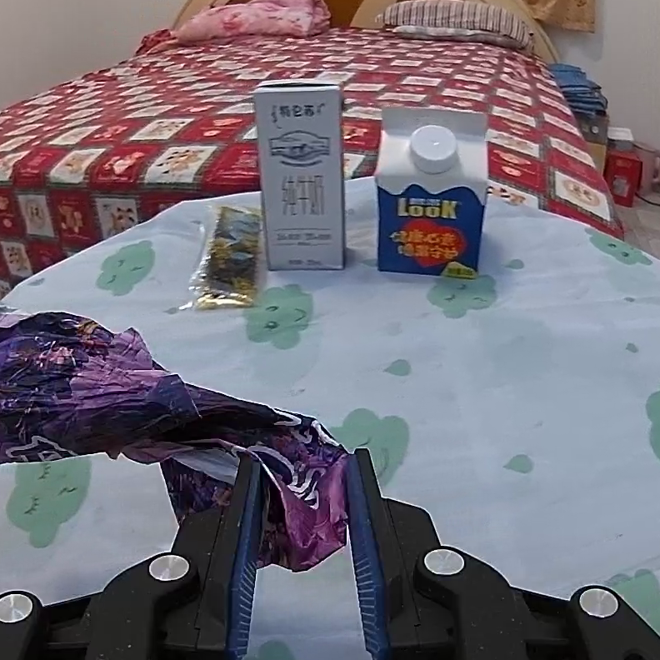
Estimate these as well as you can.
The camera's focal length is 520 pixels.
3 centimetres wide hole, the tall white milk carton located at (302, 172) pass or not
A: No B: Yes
A
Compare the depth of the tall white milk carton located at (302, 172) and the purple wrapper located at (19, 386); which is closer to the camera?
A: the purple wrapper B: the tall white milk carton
A
